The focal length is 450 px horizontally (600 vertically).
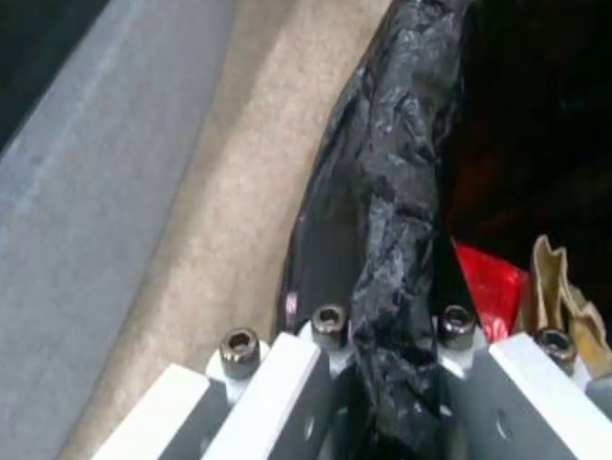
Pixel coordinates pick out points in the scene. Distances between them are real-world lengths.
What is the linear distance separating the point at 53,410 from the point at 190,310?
0.14 m

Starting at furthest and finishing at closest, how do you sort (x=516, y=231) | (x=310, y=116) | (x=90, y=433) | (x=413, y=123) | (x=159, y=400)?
1. (x=310, y=116)
2. (x=90, y=433)
3. (x=516, y=231)
4. (x=413, y=123)
5. (x=159, y=400)

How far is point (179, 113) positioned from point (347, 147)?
18.38 inches

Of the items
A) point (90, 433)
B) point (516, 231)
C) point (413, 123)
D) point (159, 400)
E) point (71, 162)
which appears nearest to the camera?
point (159, 400)

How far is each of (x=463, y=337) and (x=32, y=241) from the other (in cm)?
38.8

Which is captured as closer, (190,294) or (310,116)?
(190,294)

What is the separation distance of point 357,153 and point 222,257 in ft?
1.40

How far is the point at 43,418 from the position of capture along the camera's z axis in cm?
43.2

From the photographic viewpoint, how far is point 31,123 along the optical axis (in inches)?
15.18

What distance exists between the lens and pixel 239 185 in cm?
55.8

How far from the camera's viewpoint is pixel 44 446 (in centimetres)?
44.4

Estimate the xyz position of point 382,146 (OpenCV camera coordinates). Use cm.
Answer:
(1.9, -1.5, 10.7)

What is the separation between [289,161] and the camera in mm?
560

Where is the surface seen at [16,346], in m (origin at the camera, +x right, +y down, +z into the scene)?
(-0.242, 0.073, 0.388)

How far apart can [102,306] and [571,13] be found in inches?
17.73

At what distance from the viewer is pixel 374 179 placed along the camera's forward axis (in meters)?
0.10

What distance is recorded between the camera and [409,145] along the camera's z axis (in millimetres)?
107

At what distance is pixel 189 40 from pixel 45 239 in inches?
9.83

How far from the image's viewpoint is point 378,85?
11.6 cm

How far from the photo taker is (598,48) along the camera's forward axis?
0.18m

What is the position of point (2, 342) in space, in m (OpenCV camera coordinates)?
(-0.245, 0.068, 0.376)

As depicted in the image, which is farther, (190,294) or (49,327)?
(190,294)
